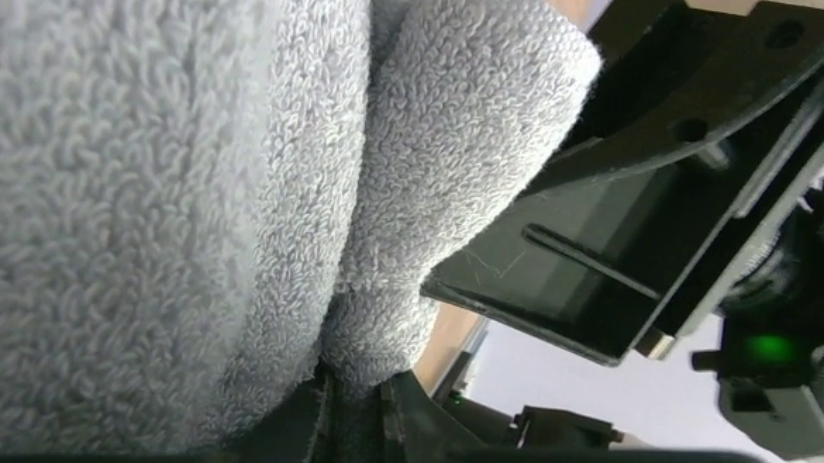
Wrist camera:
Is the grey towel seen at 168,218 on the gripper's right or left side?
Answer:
left
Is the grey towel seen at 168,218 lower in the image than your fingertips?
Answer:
no
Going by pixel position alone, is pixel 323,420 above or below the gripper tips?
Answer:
below
